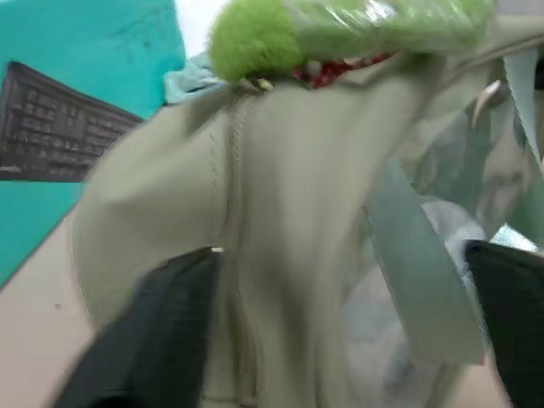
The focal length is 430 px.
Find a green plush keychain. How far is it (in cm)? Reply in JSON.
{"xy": [268, 31], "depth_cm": 10.5}
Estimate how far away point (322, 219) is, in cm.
9.8
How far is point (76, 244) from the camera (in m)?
0.12
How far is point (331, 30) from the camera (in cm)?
10.5
